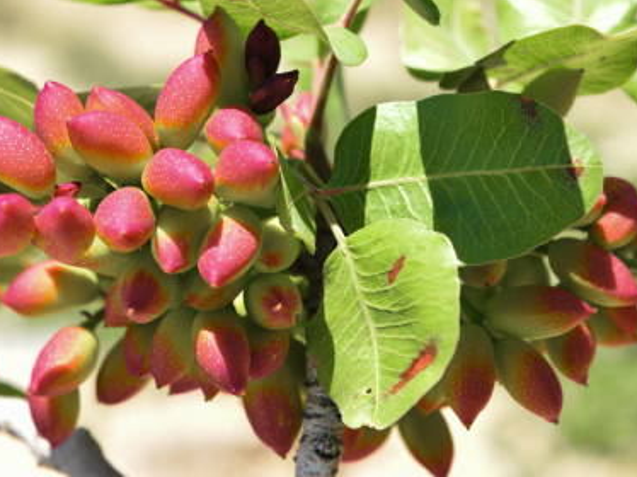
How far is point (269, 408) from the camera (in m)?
0.314
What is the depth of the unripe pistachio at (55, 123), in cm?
29.3
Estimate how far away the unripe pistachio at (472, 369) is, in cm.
30.1
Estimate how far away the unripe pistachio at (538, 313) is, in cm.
29.8
